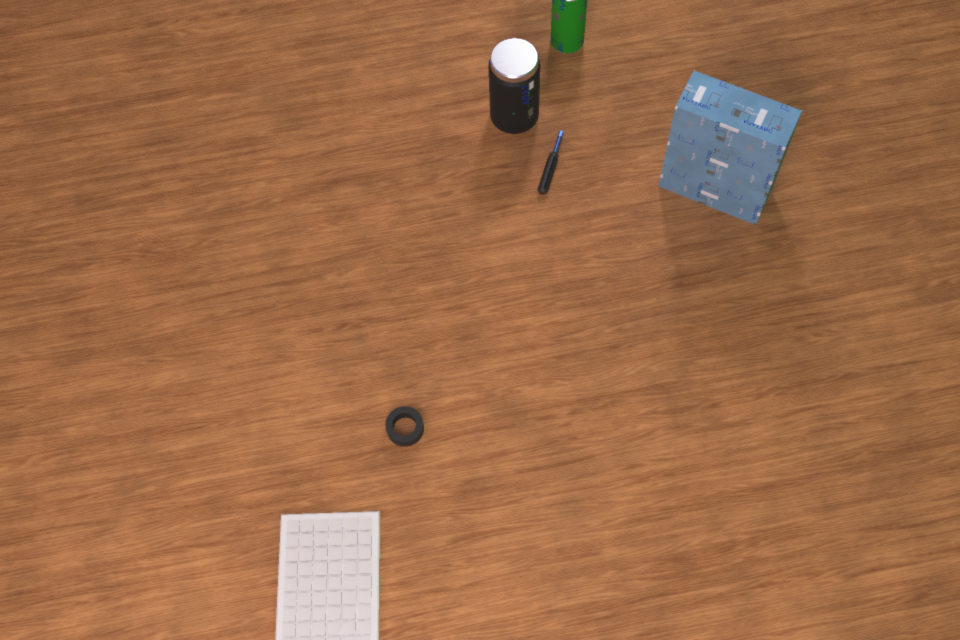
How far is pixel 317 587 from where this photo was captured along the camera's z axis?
148.7 centimetres

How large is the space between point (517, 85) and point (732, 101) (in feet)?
1.012

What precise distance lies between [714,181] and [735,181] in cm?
3.4

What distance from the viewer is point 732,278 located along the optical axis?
167.0 centimetres

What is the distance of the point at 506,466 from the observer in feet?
5.130

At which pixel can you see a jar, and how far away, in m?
(514, 86), 1.666 m

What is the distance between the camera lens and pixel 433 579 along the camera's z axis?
4.933 ft

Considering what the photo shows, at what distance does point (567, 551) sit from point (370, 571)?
25.6 cm

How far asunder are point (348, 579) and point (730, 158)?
2.490ft

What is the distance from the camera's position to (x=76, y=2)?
1.913m

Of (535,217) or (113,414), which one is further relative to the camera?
(535,217)

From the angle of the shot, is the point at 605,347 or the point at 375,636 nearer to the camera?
the point at 375,636

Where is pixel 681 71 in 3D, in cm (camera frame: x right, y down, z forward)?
(31.5, -38.8, 182.2)

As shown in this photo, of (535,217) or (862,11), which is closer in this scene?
(535,217)

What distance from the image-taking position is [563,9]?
1744 mm

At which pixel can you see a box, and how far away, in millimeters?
[726, 146], 1573 millimeters

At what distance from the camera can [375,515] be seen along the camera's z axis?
5.008 ft

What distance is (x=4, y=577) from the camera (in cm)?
152.1

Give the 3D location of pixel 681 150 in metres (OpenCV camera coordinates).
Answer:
(0.282, -0.237, 1.630)
